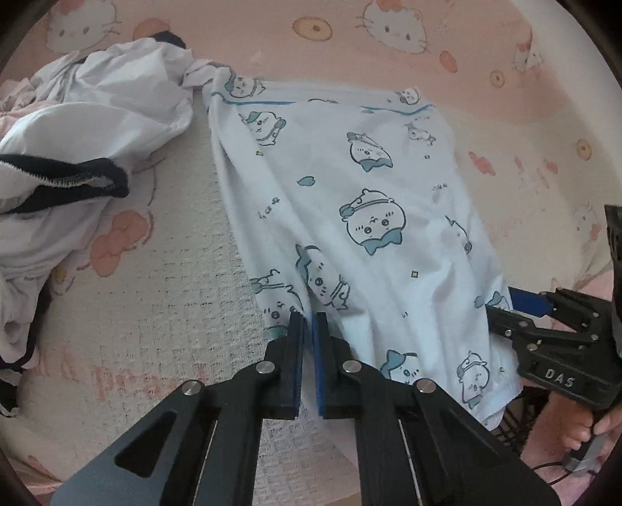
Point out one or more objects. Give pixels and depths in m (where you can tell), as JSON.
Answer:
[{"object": "garment", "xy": [350, 217]}, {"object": "blanket", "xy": [155, 295], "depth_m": 0.127}]

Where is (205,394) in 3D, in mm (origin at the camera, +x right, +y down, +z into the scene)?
(-32, 41, 60)

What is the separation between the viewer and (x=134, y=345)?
0.372ft

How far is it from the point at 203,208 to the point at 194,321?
77 mm

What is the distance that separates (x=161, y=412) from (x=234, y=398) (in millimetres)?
24

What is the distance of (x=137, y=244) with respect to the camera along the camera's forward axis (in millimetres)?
134

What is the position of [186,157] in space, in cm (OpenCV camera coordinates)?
(-9.8, -8.2, 16.1)

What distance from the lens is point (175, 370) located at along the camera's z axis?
0.380 feet

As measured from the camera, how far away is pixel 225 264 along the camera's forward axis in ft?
0.472

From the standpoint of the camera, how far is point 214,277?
140mm

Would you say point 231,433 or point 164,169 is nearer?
point 231,433

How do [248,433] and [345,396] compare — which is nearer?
[248,433]

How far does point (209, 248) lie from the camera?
5.71 inches

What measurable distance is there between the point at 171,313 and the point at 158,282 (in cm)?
2.2

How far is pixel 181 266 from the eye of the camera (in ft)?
0.451

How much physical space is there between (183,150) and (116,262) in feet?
0.337

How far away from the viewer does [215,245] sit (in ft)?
0.481

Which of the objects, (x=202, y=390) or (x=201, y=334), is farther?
(x=201, y=334)
